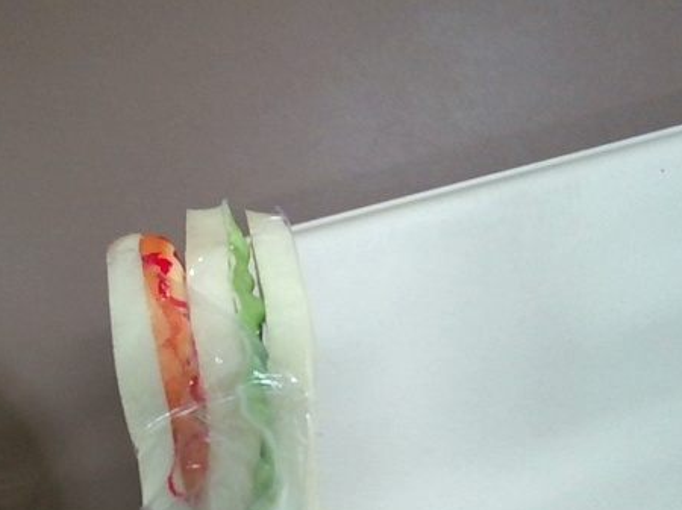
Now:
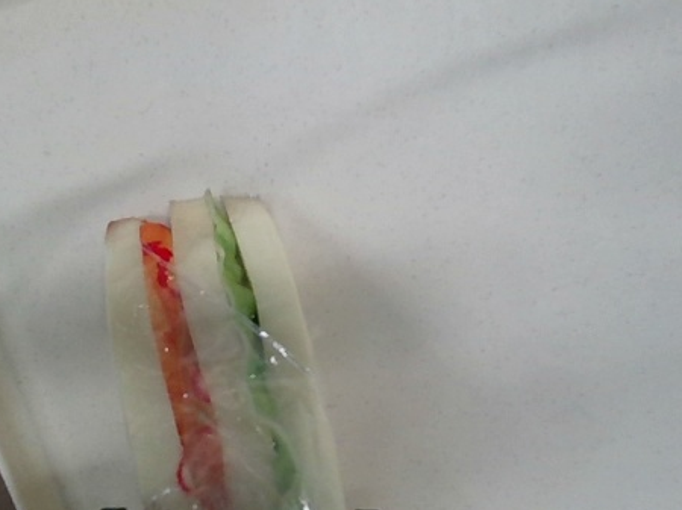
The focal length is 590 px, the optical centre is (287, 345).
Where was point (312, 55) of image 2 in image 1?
[423, 264]
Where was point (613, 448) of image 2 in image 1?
[572, 450]
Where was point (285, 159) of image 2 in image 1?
[409, 310]
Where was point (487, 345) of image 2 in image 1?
[507, 398]
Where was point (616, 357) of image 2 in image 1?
[569, 402]
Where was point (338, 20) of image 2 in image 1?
[435, 250]
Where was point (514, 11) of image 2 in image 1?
[512, 247]
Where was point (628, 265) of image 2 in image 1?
[571, 357]
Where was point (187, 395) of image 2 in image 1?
moved
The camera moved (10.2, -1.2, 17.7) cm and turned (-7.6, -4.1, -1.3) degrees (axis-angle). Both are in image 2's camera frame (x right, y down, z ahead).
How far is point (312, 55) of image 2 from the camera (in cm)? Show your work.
In image 1: (423, 264)
Lens distortion: small
Without the rotation = (423, 264) rotated by (7.6, 4.1, 1.3) degrees = (476, 184)
Shift in x = 476 − 312 = 164 px
Pixels from centre = 476 − 287 = 189 px
Depth = (focal length × move right − pixels from centre × move ahead) ÷ shift = (590 × 10.2 − 189 × 17.7) ÷ 164 = (6018 − 3345.3) ÷ 164 = 2672.7 ÷ 164 = 16.3 cm
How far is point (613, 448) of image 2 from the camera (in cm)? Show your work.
In image 1: (572, 450)
Lens distortion: small
Without the rotation = (572, 450) rotated by (7.6, 4.1, 1.3) degrees = (619, 380)
Shift in y = 380 − 448 = -68 px
Pixels from centre = 380 − 345 = 35 px
Depth = (focal length × move down − pixels from centre × move ahead) ÷ shift = (590 × (-1.2) − 35 × 17.7) ÷ (-68) = (-708 − 619.5) ÷ (-68) = -1327.5 ÷ (-68) = 19.5 cm
